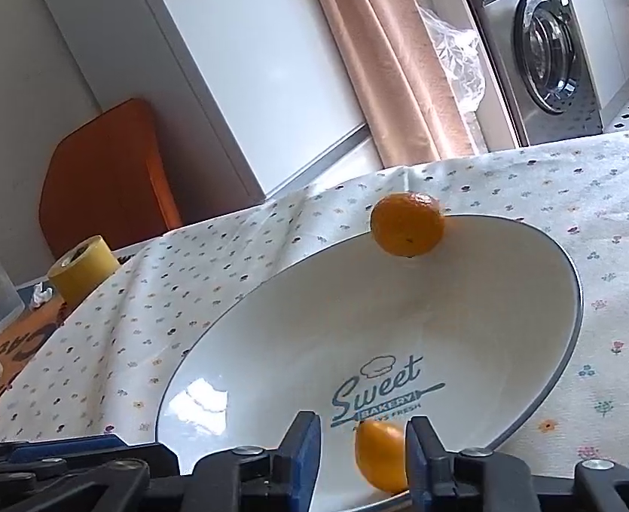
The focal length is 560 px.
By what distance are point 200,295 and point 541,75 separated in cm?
157.3

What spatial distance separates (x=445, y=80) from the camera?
4.164 feet

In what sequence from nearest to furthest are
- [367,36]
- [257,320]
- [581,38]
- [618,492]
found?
[618,492]
[257,320]
[367,36]
[581,38]

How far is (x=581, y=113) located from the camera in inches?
71.89

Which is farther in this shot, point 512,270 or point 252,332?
point 252,332

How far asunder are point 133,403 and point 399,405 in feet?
0.648

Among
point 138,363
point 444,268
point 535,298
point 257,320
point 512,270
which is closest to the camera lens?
point 535,298

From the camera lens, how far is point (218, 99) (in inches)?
40.56

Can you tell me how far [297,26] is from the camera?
1.129 metres

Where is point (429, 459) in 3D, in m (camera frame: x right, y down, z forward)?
(0.021, 0.038, 0.099)

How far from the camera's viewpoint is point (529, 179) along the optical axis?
0.388m

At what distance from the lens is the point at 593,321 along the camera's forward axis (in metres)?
0.241

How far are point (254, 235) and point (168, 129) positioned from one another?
0.758 m

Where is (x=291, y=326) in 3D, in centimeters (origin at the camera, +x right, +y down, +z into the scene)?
(-1.4, 4.1, 32.6)

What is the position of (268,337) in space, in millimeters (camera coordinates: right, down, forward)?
(-27, 47, 322)

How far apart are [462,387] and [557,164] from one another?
0.232 metres

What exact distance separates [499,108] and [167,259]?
125.3 centimetres

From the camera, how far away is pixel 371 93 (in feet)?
4.011

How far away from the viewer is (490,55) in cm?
149.8

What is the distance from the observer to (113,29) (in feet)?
3.636

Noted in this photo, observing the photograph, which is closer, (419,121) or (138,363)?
(138,363)

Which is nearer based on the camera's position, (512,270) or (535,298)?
(535,298)

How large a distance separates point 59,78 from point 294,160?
715 millimetres
